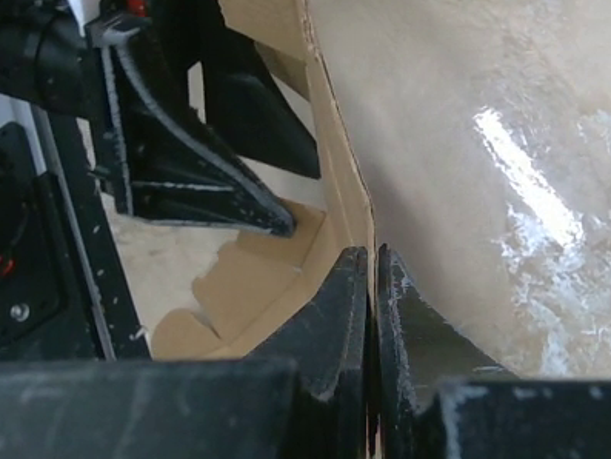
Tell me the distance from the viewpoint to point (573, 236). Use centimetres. 34.3 centimetres
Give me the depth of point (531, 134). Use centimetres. 36.9 centimetres
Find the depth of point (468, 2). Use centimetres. 41.4 centimetres
